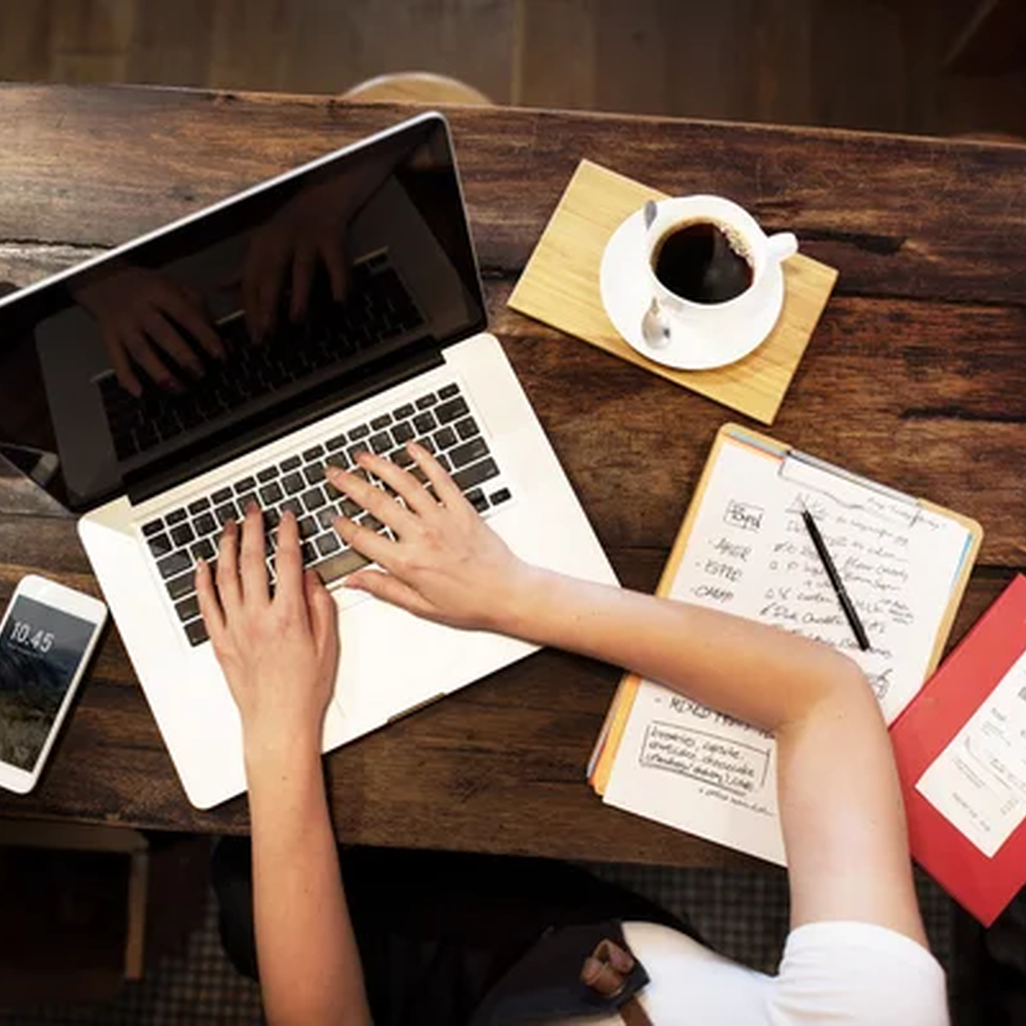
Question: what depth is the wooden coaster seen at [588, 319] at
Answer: 106.8 cm

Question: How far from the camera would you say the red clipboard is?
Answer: 103.2 cm

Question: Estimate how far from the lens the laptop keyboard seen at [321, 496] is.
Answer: 104.6 cm

